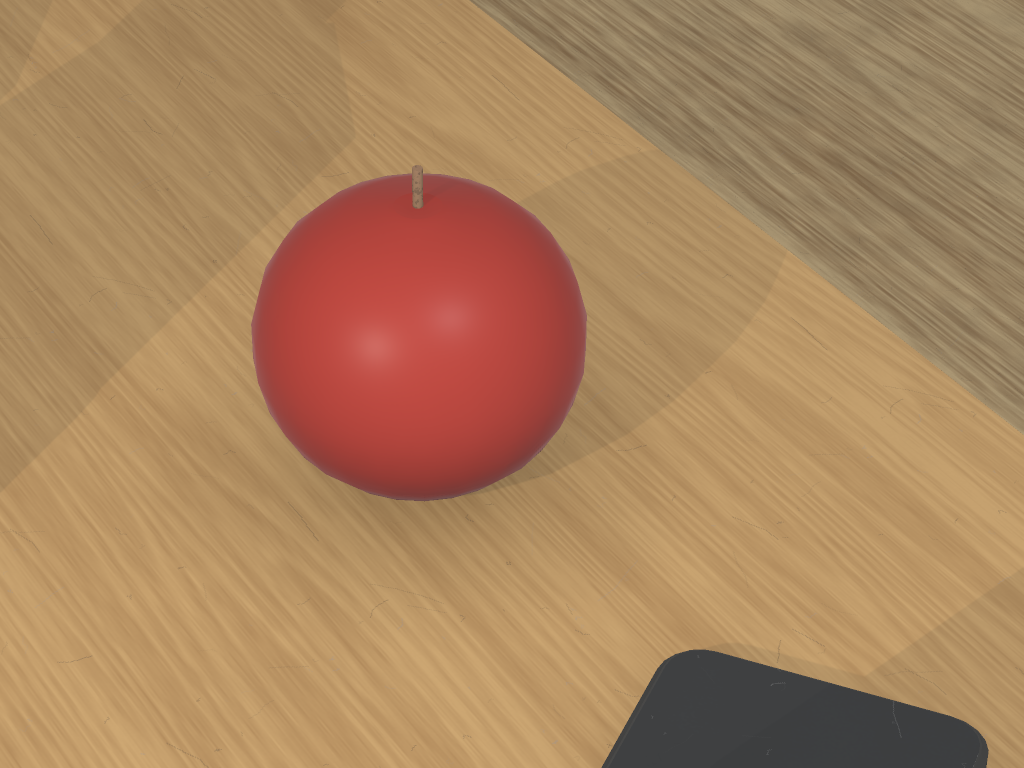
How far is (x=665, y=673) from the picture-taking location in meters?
0.619

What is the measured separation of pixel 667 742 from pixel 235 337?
7.59 inches

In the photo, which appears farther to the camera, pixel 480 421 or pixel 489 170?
pixel 489 170

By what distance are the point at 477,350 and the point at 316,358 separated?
0.037 meters

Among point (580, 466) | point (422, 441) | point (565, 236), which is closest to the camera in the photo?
point (422, 441)

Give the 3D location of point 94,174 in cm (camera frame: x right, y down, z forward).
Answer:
(-11.9, -5.9, 80.1)

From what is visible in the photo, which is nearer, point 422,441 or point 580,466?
point 422,441

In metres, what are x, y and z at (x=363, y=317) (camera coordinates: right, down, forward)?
(-0.033, -0.015, 0.636)

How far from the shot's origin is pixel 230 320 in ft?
2.437

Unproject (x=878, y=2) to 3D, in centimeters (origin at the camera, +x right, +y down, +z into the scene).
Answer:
(37.1, -38.6, 285.4)

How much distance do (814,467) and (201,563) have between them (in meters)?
0.152

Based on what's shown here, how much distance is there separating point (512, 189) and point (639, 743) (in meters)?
0.237

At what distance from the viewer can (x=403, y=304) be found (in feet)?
2.082

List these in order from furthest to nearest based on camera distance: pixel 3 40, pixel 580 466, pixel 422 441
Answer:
pixel 3 40
pixel 580 466
pixel 422 441

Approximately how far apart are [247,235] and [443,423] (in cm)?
15.6

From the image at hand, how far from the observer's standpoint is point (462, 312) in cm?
63.6

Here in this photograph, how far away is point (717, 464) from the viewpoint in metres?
0.694

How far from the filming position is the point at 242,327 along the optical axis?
74.0 cm

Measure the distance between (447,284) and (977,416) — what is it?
0.506 feet

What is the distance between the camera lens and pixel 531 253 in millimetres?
651

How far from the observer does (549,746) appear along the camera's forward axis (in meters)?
0.612

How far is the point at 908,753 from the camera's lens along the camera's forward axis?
0.599m
